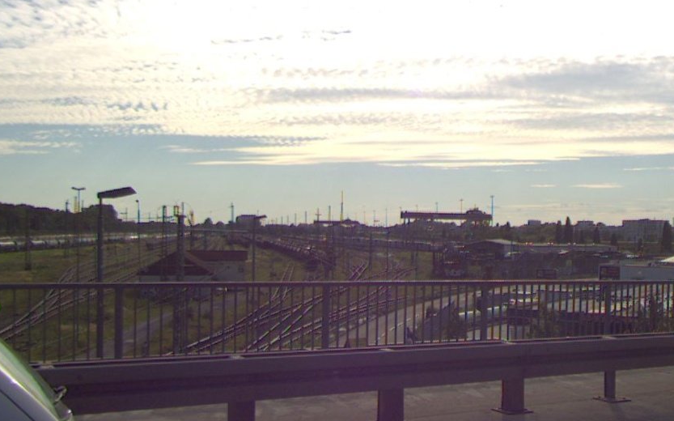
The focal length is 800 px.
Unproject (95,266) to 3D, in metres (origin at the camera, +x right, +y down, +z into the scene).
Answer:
(-5.36, 1.23, 18.27)

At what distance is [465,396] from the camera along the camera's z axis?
25.1 ft

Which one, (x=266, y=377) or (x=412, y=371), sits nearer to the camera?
(x=266, y=377)

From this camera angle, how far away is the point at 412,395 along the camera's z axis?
24.9ft

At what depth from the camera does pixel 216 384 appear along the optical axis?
5.69 metres

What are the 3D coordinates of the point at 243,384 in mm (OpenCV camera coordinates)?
(-658, 1207, 5738)

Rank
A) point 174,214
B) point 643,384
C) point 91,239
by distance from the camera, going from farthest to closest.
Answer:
point 174,214
point 91,239
point 643,384

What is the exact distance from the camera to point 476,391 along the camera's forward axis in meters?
7.91

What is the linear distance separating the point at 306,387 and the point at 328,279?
3.44 m

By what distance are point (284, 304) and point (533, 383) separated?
115 inches

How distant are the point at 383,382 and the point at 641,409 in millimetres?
2796

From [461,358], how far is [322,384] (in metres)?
1.36

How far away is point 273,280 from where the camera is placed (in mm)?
9099

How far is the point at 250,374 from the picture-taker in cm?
580

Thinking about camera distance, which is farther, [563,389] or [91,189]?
[91,189]

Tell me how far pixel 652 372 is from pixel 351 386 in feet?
15.7

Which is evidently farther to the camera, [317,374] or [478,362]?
[478,362]

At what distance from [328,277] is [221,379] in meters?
3.73

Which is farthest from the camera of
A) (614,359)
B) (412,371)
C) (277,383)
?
(614,359)

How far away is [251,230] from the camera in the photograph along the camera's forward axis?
47961 millimetres

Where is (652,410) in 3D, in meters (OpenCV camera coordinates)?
(3.04, 1.84, 7.37)

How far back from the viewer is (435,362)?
21.6 ft

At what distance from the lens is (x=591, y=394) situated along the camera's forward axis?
778 centimetres
